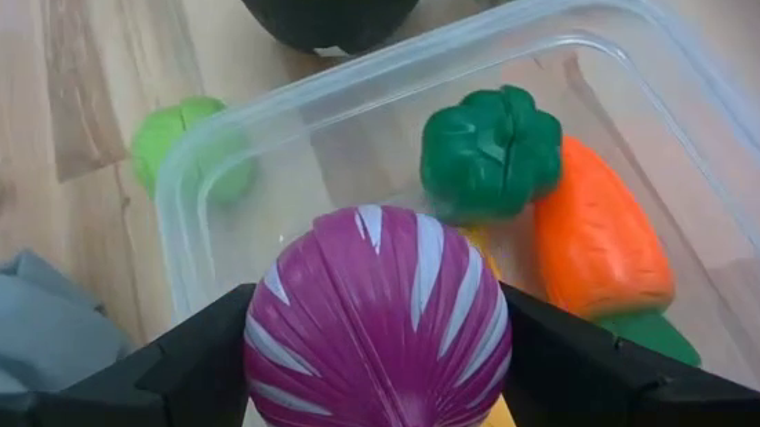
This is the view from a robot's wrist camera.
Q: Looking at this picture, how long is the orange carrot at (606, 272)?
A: 61 millimetres or so.
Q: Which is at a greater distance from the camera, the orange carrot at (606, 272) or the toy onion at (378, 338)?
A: the orange carrot
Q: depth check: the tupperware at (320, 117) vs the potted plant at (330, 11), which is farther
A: The potted plant sits farther back.
